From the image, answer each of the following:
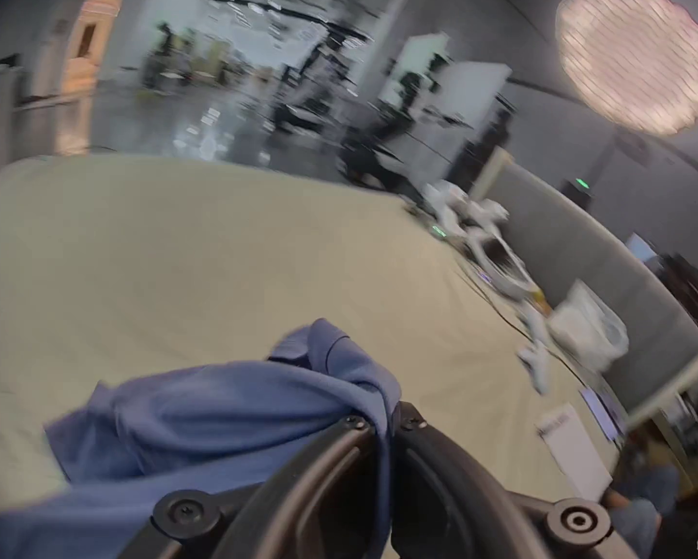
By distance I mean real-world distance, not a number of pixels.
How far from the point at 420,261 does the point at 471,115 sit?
2439 mm

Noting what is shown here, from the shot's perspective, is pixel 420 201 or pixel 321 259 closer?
pixel 321 259

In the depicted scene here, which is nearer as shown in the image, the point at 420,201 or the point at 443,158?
the point at 420,201

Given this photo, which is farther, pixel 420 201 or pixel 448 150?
pixel 448 150

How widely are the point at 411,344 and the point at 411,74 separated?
2.670 metres

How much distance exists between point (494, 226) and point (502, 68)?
2.237 metres

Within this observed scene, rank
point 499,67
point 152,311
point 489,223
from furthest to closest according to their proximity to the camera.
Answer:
point 499,67, point 489,223, point 152,311

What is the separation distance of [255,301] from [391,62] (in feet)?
19.639

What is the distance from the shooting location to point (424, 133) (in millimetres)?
3028

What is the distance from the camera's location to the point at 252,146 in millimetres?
2560

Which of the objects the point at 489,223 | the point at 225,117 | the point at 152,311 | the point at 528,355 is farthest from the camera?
the point at 225,117

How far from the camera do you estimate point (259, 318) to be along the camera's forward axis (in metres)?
0.373

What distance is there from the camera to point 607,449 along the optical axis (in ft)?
1.117

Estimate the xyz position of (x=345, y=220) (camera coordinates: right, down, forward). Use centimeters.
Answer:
(-1.2, -15.6, 72.0)

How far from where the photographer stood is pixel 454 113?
246.9cm

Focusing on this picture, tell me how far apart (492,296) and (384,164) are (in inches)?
82.17

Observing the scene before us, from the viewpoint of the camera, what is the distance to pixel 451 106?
8.349ft

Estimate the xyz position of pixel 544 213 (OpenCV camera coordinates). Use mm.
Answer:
(711, -255, 821)

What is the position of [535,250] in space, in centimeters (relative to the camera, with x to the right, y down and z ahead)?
(68.4, -11.6, 85.2)

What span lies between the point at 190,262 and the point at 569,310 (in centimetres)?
98.0

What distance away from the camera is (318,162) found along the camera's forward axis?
8.994 feet

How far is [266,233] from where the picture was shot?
544 millimetres

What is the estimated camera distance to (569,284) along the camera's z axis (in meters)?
0.728
